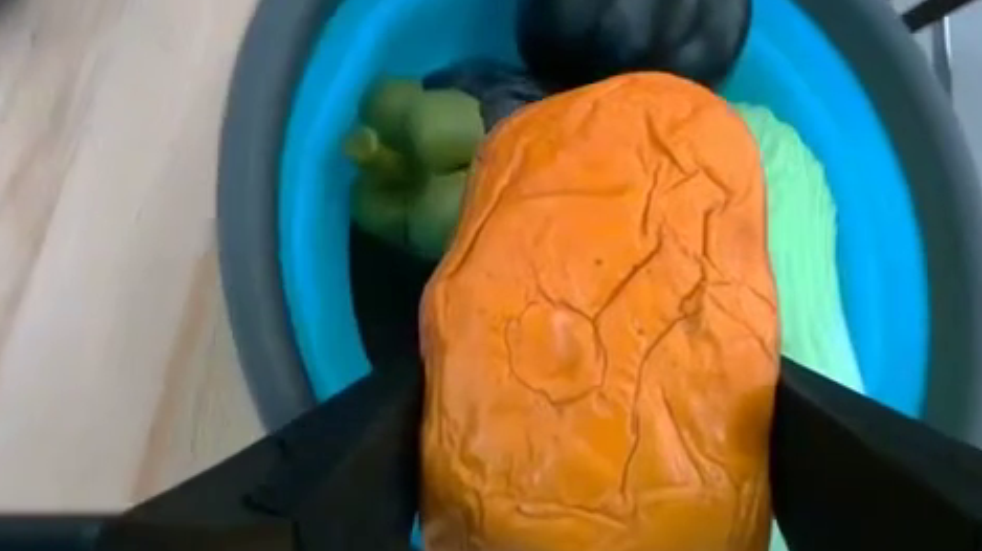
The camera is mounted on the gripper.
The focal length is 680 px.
Measured at the fingertips, my distance to the bowl located at column 388, row 1 is 9.3 centimetres.
